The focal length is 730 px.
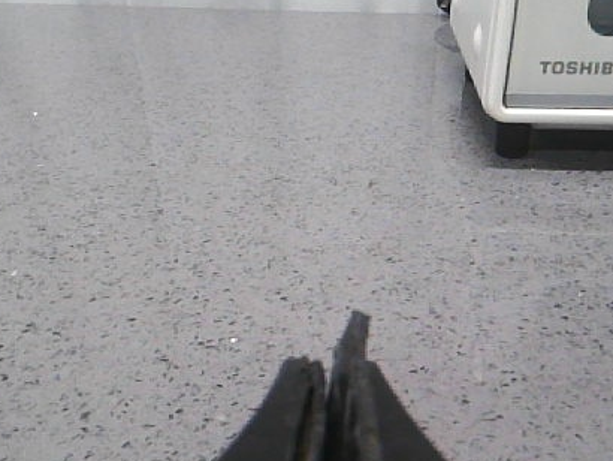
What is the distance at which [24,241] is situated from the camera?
31.5 cm

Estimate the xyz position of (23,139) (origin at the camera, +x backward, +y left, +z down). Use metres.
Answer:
(-0.424, 0.159, -0.051)

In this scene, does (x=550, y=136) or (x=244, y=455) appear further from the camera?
(x=550, y=136)

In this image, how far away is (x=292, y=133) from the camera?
0.43m

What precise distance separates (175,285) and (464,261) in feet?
0.38

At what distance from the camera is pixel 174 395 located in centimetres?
22.4

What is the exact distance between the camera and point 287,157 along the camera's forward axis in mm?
397

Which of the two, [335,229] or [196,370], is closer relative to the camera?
[196,370]

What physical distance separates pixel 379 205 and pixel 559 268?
0.09 meters

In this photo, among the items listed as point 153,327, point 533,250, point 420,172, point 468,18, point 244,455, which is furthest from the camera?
point 468,18

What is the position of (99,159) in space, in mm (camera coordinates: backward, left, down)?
(-397, 110, -38)

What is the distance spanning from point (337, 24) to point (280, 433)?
642mm

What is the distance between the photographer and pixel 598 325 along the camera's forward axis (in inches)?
9.91

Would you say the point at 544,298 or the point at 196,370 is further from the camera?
the point at 544,298

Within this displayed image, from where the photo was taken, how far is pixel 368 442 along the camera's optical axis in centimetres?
8.8

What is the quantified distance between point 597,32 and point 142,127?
25.5cm

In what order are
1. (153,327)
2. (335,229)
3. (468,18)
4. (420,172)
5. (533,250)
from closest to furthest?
(153,327) → (533,250) → (335,229) → (420,172) → (468,18)

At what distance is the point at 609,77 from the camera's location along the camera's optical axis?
352 mm

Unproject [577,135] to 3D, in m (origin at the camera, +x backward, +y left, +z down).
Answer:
(-0.394, -0.147, -0.051)

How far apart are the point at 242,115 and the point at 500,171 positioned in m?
0.17

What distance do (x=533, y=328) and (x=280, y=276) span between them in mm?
96

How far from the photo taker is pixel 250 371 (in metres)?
0.23

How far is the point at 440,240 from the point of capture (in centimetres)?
31.0
